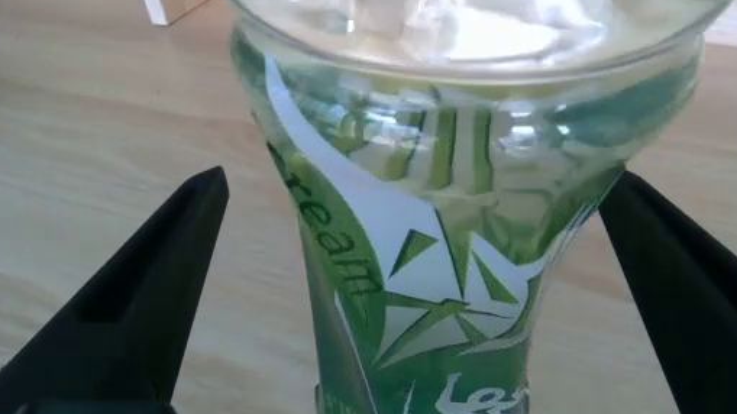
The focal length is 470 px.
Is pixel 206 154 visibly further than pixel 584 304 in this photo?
Yes

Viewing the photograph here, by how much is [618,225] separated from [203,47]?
1.279 ft

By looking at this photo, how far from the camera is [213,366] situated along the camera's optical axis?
0.639 feet

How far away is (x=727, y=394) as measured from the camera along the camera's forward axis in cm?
7.4

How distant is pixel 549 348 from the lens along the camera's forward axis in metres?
0.20

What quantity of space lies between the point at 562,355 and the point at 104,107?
13.17 inches

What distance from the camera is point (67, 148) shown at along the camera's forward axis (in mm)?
307

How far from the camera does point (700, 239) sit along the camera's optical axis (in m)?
0.09

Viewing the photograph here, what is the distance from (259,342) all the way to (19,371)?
141 mm

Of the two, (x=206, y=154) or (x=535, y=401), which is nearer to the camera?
(x=535, y=401)

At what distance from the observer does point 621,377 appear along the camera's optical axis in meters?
0.19

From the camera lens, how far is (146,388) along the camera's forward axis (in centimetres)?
7.7

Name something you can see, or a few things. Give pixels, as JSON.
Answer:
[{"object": "green label", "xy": [453, 229]}]

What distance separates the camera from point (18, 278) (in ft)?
0.76

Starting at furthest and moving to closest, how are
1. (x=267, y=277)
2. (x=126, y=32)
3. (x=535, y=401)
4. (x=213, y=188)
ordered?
(x=126, y=32), (x=267, y=277), (x=535, y=401), (x=213, y=188)

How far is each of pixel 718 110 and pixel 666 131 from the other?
0.180 ft

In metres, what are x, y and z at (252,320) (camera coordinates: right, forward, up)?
(-0.051, 0.210, -0.050)

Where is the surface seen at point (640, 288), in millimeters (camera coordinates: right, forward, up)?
(57, 98, -17)
